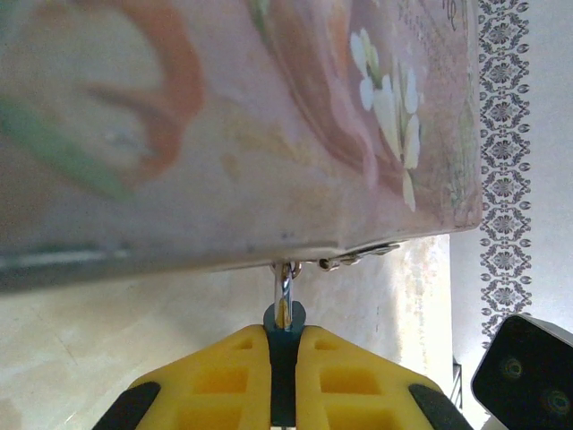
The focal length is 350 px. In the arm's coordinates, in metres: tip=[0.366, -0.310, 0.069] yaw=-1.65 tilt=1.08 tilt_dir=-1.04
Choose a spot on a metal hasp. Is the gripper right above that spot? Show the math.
Metal hasp: pixel (285, 315)
Spot straight below the gripper: (160, 322)
Gap right in the picture ≈ -0.002 m
Gap up in the picture ≈ 0.008 m
Picture right, in the arm's axes = (cos(yaw), sin(yaw)) = (cos(-1.65), sin(-1.65)) = (-0.079, -0.997)
Picture up, in the arm's axes = (-sin(yaw), cos(yaw)) = (0.997, -0.079)
Move = gap right · picture right + gap up · picture up = -0.002 · (-0.079, -0.997) + 0.008 · (0.997, -0.079) = (0.008, 0.001) m
New position = tip + move = (0.366, -0.310) + (0.008, 0.001) = (0.374, -0.309) m
Length of the move = √(0.008² + 0.001²) = 0.008 m
Lined up (within 0.02 m)? 0.008 < 0.02, so yes
